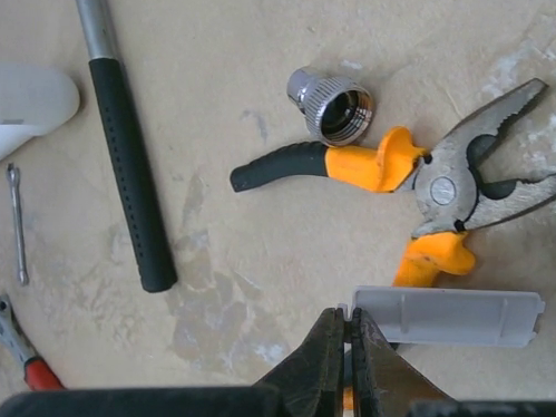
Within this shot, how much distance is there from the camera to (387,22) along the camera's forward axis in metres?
0.161

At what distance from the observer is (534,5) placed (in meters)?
0.127

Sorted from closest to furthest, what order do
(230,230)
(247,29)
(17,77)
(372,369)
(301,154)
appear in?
(372,369)
(301,154)
(247,29)
(230,230)
(17,77)

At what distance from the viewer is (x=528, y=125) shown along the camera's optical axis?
132 millimetres

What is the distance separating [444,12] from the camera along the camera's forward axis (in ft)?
0.479

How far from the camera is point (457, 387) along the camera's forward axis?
0.162m

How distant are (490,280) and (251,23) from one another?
0.459ft

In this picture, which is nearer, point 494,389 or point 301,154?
point 494,389

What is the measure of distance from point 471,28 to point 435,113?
1.07 inches

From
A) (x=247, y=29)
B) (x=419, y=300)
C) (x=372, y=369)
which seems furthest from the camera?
(x=247, y=29)

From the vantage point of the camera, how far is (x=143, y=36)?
265 mm

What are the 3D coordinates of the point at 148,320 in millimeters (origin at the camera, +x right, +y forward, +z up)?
(-79, 315, -71)

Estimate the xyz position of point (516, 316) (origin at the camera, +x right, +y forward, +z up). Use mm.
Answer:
(71, 133, -32)

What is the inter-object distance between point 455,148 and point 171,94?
0.532 ft

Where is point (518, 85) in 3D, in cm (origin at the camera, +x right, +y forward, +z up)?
(6.9, 13.3, 3.6)

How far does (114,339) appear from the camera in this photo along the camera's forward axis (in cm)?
35.6

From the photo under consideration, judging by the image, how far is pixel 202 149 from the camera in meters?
0.246

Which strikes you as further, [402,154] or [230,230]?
[230,230]

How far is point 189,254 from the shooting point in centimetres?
26.9

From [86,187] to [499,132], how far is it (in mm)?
282

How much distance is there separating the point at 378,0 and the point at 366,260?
0.092m

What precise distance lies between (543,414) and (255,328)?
0.216m
